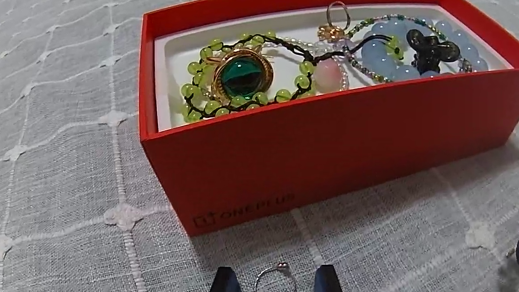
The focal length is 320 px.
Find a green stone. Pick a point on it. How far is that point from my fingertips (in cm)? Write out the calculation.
Where the fingertips would meet: pixel (277, 269), depth ≈ 13.1 cm
Green stone: pixel (243, 76), depth ≈ 11.1 cm
Ahead = object depth - fingertip depth = 11.1 - 13.1 = -2.0 cm
Right of the fingertips ≈ -1.2 cm
Down from the fingertips ≈ -7.4 cm
Straight-line distance = √(ahead² + right² + down²) = √((-2.0)² + (-1.2)² + (-7.4)²) = 7.8 cm
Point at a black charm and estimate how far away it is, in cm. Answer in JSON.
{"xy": [430, 50], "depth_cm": 11.8}
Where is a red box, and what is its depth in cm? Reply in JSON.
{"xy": [284, 156], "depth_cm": 10.2}
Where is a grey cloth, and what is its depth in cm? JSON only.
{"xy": [57, 246], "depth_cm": 11.4}
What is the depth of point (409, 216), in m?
0.12
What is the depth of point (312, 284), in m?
0.11
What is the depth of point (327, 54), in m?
0.13
